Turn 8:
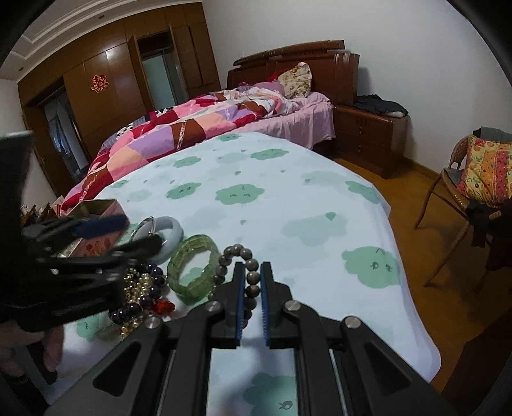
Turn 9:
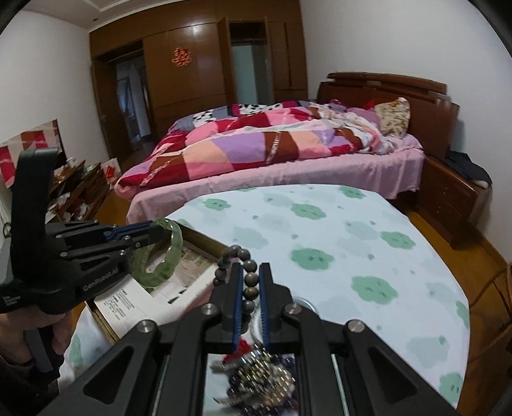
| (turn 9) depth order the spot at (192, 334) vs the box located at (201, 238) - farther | the box located at (201, 238) |
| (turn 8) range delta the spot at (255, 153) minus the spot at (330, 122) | -37.6 inches |
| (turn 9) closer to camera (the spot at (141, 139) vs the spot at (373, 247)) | the spot at (373, 247) |
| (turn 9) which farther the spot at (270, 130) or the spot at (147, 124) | the spot at (147, 124) |
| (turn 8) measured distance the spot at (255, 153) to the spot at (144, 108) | 129.4 inches |
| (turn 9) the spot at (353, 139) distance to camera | 44.7 inches |
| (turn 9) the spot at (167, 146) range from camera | 49.2 inches |
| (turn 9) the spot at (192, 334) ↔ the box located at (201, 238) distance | 10.2 inches |
